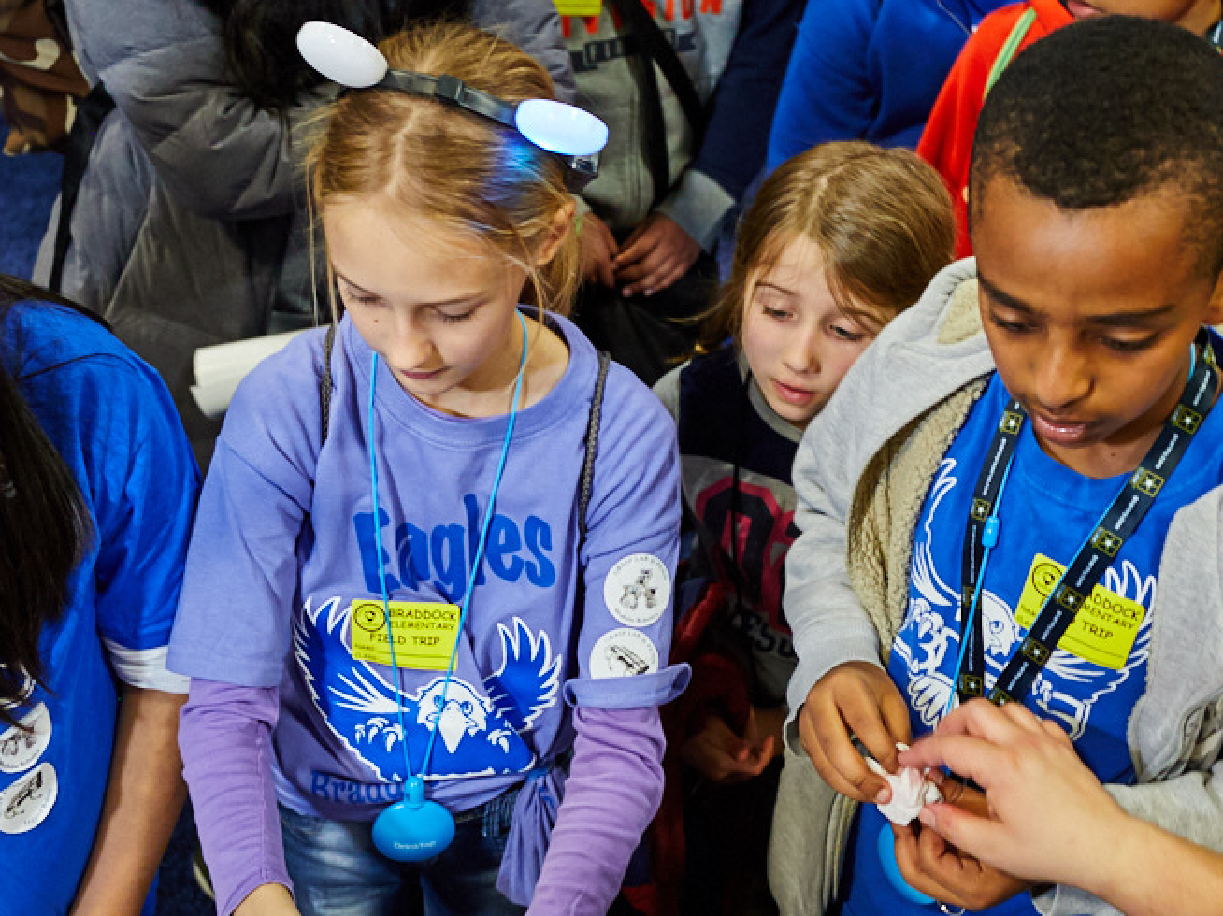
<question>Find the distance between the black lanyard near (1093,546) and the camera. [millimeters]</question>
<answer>1105</answer>
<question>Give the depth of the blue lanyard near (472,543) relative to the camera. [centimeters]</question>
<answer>121.8</answer>
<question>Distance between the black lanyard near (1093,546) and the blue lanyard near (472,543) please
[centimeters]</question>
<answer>38.6</answer>
